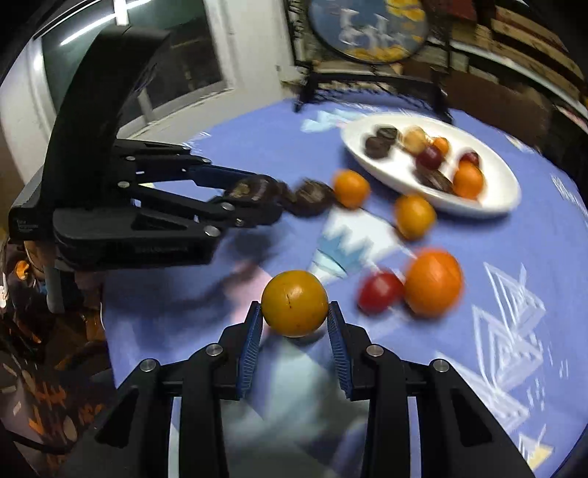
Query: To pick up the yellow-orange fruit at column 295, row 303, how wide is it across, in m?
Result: 0.035 metres
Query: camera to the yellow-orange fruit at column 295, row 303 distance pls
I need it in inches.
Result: 4.2 inches
